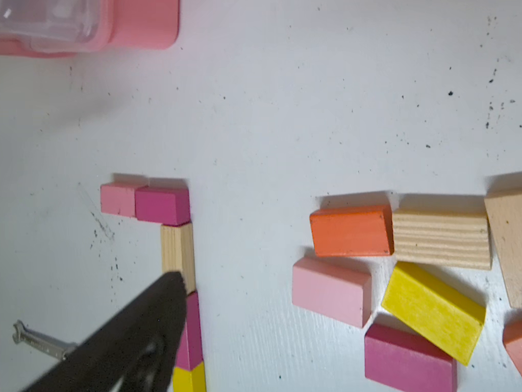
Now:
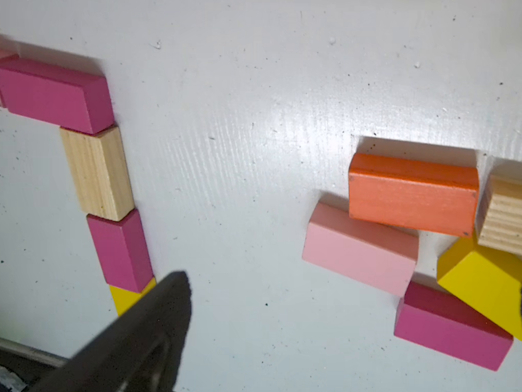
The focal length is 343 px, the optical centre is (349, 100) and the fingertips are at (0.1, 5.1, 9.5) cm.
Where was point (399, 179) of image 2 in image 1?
[338, 216]
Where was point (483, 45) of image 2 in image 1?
[370, 122]
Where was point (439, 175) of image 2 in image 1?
[362, 210]
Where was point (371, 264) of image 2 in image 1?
[335, 298]
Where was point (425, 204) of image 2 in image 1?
[356, 232]
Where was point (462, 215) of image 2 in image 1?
[379, 236]
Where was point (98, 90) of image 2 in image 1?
[183, 196]
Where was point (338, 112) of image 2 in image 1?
[305, 183]
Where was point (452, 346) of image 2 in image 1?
[412, 381]
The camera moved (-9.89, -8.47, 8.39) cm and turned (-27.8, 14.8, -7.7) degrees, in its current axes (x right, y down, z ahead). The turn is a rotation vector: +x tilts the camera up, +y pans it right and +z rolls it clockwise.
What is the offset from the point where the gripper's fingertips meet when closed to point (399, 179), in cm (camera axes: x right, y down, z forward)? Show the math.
In image 1: (338, 216)
Lens distortion: small
With the camera's turn undone = (338, 216) rotated by (27.8, -14.8, 7.7) degrees = (243, 37)
Parallax in x = 243 − 399 = -156 px
Pixels from centre = 243 − 349 = -106 px
Depth = (focal length × move right − pixels from centre × move ahead) / parallax = (343 × (-9.89) − (-106) × 8.39) / (-156) = (-3392.27 − (-889.34)) / (-156) = -2502.93 / (-156) = 16.0 cm
Right of the camera ≈ 2.3 cm
Down from the camera ≈ 3.4 cm
Offset = (right, down, depth) − fingertips = (2.3, 3.4, 16.0) − (0.1, 5.1, 9.5) = (2.2, -1.7, 6.5) cm
Between the fingers? no
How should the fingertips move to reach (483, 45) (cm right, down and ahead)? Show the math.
In image 1: (370, 122)
Lens distortion: small
With the camera's turn undone = (370, 122) rotated by (27.8, -14.8, 7.7) degrees = (285, -59)
Parallax in x = 285 − 483 = -198 px
Pixels from centre = 285 − 349 = -64 px
Depth = (focal length × move right − pixels from centre × move ahead) / parallax = (343 × (-9.89) − (-64) × 8.39) / (-198) = (-3392.27 − (-536.96)) / (-198) = -2855.31 / (-198) = 14.4 cm
Right of the camera ≈ 5.6 cm
Down from the camera ≈ -2.1 cm
Offset = (right, down, depth) − fingertips = (5.6, -2.1, 14.4) − (0.1, 5.1, 9.5) = (5.5, -7.2, 4.9) cm
Between the fingers? no
